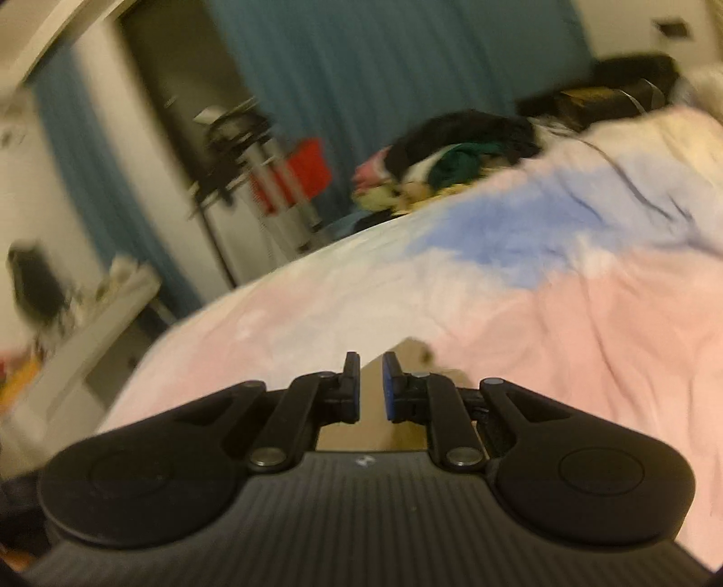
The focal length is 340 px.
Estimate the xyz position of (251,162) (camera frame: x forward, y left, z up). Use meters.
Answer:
(1.022, 0.387, 0.393)

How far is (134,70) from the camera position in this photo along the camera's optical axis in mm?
1343

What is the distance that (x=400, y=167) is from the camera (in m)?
1.173

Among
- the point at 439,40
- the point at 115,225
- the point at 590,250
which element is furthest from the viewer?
the point at 115,225

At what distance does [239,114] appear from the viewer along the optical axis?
3.507 ft

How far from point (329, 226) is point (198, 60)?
51.26 inches

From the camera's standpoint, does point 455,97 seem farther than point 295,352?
Yes

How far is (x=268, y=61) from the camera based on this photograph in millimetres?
1267

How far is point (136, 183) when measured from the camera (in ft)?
5.112

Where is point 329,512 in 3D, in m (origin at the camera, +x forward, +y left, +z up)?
(0.043, 0.006, -0.037)

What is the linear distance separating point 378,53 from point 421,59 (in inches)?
7.90

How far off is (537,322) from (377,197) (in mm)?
1124

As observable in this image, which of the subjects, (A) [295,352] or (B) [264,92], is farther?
(B) [264,92]

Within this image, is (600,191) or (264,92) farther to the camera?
(264,92)

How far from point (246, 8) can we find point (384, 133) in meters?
0.955

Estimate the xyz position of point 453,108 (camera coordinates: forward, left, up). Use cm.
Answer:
(141.9, -41.3, 82.5)

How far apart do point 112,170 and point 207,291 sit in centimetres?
95.7

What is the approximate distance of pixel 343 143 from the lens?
1.490 m

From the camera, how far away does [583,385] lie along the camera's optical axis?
0.665 ft

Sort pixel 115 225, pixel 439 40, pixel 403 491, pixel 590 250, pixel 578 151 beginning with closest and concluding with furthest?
pixel 403 491, pixel 590 250, pixel 578 151, pixel 439 40, pixel 115 225

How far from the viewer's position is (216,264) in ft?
5.953

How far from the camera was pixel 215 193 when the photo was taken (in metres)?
1.640

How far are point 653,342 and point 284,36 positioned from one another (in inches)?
66.43
